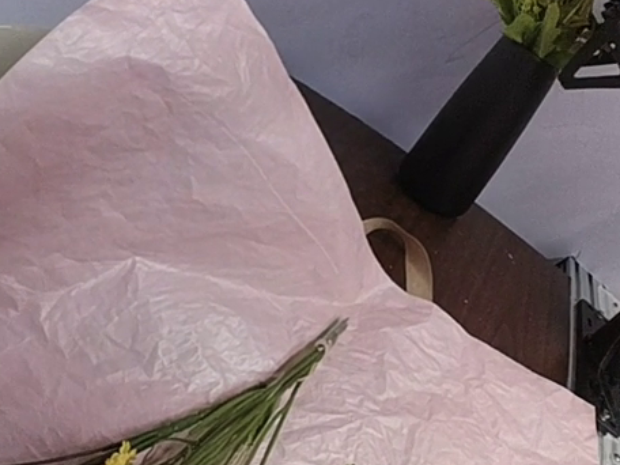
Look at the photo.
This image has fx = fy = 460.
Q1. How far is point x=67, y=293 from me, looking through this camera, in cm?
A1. 24.0

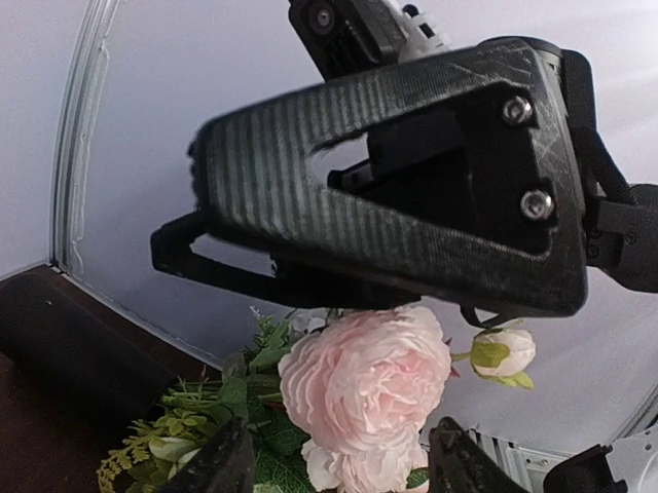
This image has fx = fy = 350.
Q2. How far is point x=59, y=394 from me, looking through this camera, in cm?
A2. 22.9

